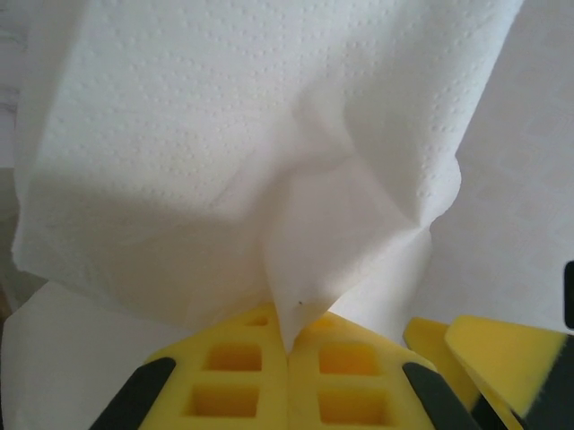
> Is the spot at column 349, row 66 in excess of 20 cm from the lens?
No
> Find the depth of the white napkin at column 224, row 153.
Roughly 8.4 cm
> closer to camera: the spot at column 472, row 335 or the spot at column 547, row 235?
The spot at column 472, row 335
> please estimate depth for the spot at column 122, row 106
Roughly 7.4 cm
> Guess how far the spot at column 94, row 210 is from the lens.
Roughly 8.3 cm
